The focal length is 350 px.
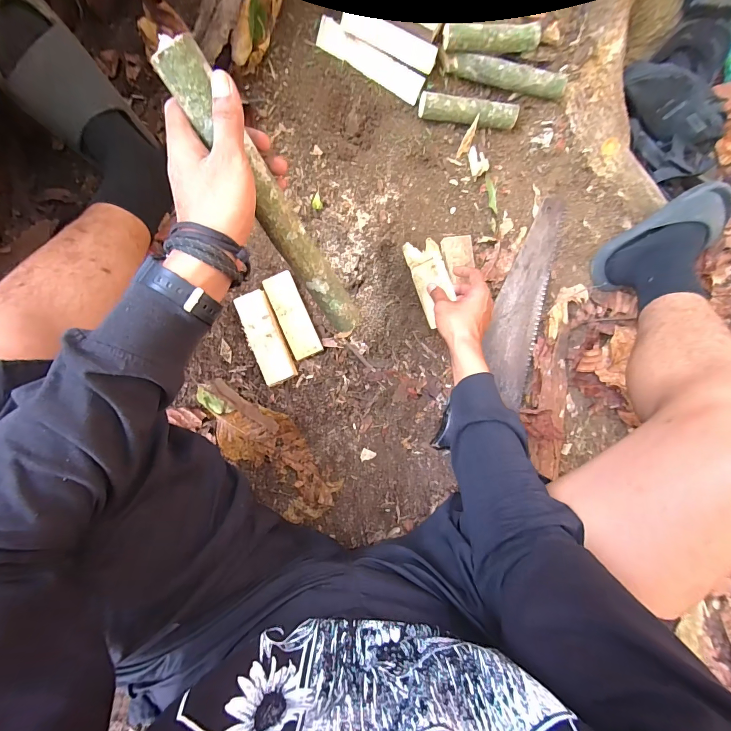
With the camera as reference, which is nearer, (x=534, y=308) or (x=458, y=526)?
(x=458, y=526)

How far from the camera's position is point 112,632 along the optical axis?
0.288 metres

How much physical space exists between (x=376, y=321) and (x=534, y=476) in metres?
0.350

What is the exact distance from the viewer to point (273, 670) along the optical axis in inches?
10.90

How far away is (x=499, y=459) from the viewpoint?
15.85 inches

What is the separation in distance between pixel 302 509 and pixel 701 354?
1.968ft

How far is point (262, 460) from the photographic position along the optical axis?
602 millimetres

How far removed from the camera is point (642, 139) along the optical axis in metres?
0.729

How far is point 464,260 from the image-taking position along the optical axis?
2.048ft

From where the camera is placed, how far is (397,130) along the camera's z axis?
24.51 inches

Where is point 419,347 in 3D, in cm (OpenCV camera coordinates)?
(9.7, -3.3, 64.1)

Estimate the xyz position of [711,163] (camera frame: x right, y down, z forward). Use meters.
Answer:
(0.729, -0.426, 0.745)

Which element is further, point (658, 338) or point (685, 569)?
point (658, 338)

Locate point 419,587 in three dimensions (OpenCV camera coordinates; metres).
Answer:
(0.062, 0.255, 0.406)

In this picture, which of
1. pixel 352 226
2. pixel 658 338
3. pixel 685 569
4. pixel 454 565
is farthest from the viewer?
pixel 352 226

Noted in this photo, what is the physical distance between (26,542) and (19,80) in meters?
0.591

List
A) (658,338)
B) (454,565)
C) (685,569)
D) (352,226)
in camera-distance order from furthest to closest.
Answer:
(352,226), (658,338), (454,565), (685,569)

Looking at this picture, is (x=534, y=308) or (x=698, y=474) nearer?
(x=698, y=474)

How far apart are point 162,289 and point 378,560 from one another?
37.4cm

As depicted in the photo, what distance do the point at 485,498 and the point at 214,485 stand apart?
307 millimetres

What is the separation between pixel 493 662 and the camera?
254 millimetres

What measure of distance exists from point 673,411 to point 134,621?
22.20 inches

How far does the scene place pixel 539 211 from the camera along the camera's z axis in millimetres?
676
